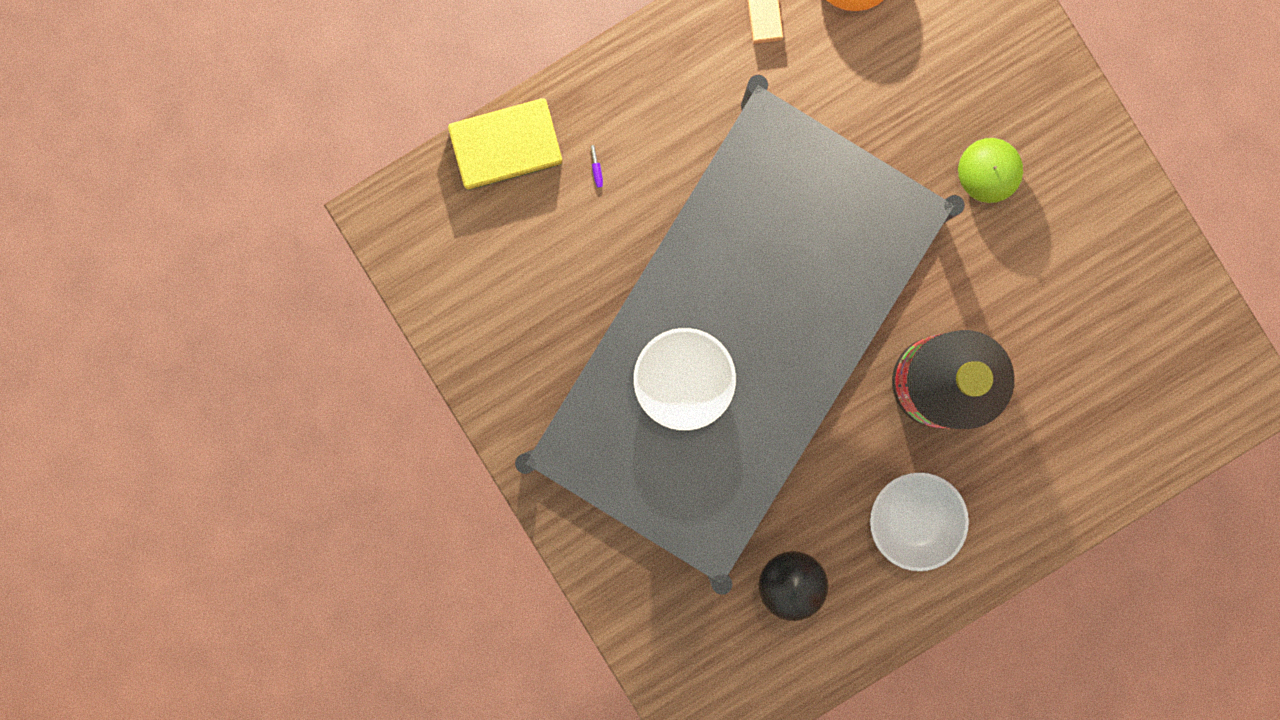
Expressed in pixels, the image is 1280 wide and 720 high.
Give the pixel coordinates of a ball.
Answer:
(793, 586)

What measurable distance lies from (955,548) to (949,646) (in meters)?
0.823

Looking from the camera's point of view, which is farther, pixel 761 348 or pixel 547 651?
pixel 547 651

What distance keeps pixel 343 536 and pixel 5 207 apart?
586 millimetres

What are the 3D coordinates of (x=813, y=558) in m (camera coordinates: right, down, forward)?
(0.165, 0.189, 2.695)

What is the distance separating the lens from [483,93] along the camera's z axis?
3519mm

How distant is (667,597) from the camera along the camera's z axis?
8.972 feet

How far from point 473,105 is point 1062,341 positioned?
3.404 feet

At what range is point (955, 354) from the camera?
8.104 ft

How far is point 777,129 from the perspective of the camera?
256.4cm

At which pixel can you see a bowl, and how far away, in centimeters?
(919, 521), 273.2 centimeters

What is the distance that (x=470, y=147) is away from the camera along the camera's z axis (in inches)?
106.64

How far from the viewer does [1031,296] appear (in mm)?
2739

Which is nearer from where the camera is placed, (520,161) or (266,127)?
(520,161)

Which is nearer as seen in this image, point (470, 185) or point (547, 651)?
point (470, 185)

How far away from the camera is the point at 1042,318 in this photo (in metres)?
2.739

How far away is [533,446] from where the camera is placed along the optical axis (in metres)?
2.737

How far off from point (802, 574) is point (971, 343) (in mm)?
319

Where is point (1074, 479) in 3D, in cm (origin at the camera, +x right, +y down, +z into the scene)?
(42.0, 11.5, 273.7)
